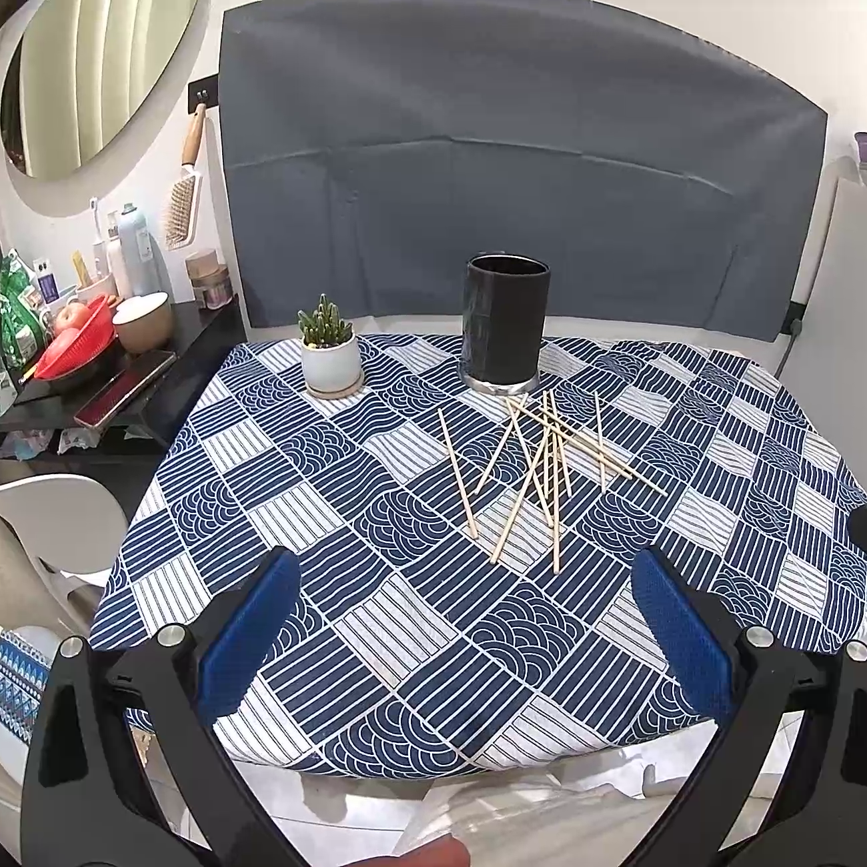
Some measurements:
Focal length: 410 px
Operator: How wide does the hand have to open to take the tall black cylindrical holder (cm)? Round it. Digits only.
Robot: 10
Operator: Quick one: depth of the grey cloth (cm)? Round it. Digits only.
Robot: 51
Operator: How much distance lies between the grey cloth located at (x=399, y=139) and the tall black cylindrical holder located at (x=507, y=287), point to point (cm)? Round it. Digits only.
Robot: 32
Operator: Work out how far the white pot is from the camera's viewpoint. I need it in cm. Round it. Digits only.
Robot: 49
Operator: Give me the range from the camera to the tall black cylindrical holder. I need it in cm. Round it. Digits only.
Robot: 46
